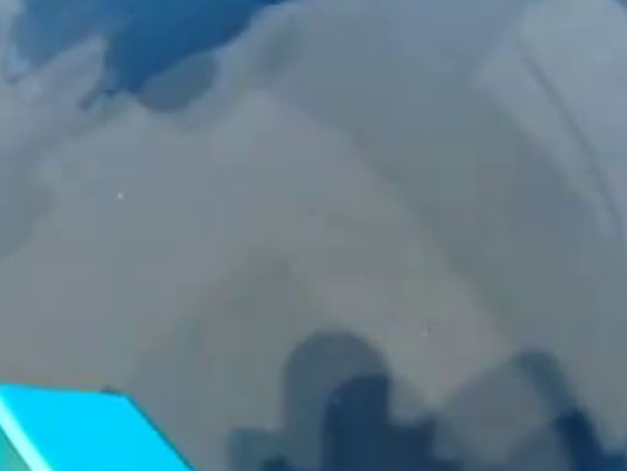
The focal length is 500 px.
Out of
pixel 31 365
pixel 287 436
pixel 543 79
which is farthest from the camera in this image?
pixel 543 79

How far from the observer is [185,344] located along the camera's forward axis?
0.33 meters

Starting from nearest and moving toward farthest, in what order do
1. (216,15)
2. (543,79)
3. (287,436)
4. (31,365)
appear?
(287,436) → (31,365) → (543,79) → (216,15)

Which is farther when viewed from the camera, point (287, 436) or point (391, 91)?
point (391, 91)

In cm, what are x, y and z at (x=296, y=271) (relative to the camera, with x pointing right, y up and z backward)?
(-1.1, -2.4, -33.9)

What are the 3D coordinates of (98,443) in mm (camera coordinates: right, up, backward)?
(-115, -105, -229)

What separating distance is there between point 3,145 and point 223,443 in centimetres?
34.7

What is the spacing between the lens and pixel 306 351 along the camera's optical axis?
320mm

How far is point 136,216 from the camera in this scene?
366mm

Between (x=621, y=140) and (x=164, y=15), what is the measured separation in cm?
42.0

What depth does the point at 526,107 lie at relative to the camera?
0.37m

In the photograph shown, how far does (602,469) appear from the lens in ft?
0.90

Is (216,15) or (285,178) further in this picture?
(216,15)

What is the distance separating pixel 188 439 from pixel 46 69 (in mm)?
381

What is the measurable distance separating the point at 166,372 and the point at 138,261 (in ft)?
0.28

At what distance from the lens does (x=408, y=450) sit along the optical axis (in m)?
0.29

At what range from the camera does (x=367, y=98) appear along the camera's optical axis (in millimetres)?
381

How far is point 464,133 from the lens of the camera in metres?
0.36

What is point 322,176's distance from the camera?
36.1cm

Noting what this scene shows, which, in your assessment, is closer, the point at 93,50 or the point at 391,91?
the point at 391,91

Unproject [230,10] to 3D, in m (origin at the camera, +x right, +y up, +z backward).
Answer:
(-0.076, 0.211, -0.429)

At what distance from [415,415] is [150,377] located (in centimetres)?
18.2

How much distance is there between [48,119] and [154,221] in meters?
0.17
